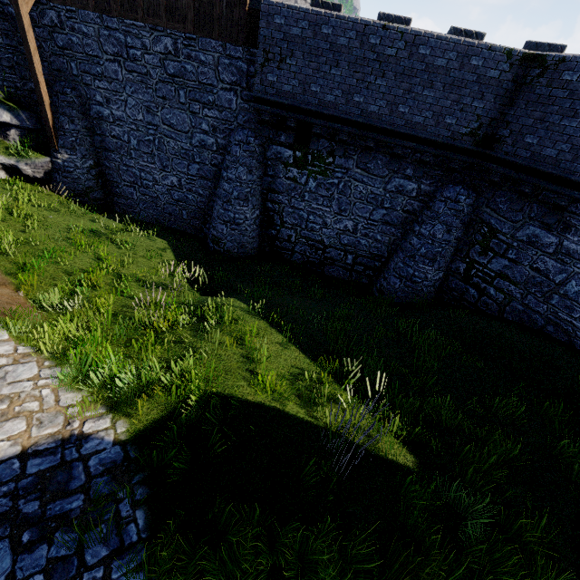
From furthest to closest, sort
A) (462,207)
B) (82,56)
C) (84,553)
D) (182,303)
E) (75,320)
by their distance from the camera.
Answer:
(82,56) → (462,207) → (182,303) → (75,320) → (84,553)

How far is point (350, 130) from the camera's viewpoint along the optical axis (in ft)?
33.7

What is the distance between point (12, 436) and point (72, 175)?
44.3ft

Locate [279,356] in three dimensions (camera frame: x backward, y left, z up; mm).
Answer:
(-6816, 245, -1566)

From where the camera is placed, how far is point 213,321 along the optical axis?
708cm

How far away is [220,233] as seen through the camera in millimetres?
12586

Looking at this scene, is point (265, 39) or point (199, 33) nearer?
point (265, 39)

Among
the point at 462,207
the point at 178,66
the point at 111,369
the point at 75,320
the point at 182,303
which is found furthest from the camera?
the point at 178,66

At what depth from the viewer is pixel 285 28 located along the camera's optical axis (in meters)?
9.23

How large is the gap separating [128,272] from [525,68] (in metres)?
13.6

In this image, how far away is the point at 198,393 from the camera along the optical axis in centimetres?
504

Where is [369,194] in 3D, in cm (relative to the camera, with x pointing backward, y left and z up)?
(-1162, -318, 383)

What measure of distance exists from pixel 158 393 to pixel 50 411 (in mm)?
1524

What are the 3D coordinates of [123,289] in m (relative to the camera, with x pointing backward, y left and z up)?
(-8.28, 4.75, 0.01)

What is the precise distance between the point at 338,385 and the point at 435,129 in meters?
8.84

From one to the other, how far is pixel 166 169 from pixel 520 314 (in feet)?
50.4

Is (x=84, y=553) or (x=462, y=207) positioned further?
(x=462, y=207)

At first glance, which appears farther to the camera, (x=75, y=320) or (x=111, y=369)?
(x=75, y=320)

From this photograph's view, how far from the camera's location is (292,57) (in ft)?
31.4

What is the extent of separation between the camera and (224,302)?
28.2 feet

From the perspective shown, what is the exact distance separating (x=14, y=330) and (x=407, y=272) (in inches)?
451

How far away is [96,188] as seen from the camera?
46.8 feet

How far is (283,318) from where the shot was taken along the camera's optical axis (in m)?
8.70
